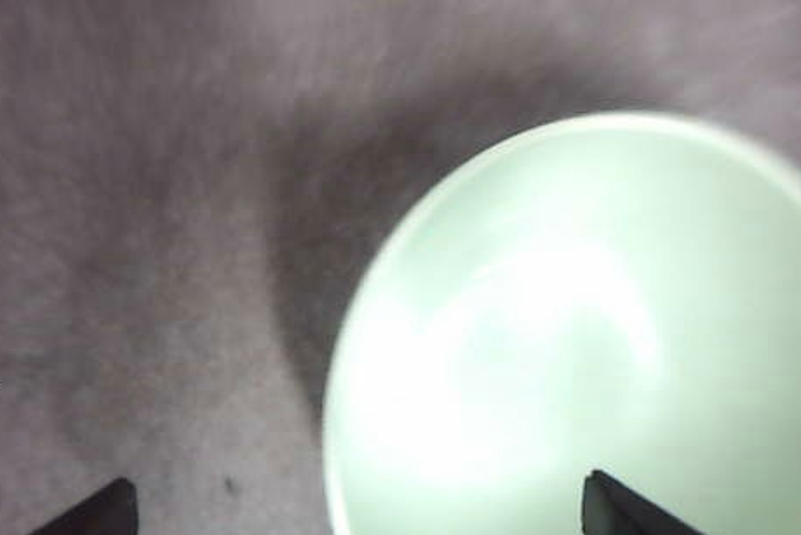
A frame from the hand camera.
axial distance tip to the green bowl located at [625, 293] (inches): 3.6
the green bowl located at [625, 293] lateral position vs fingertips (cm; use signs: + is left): -6.9
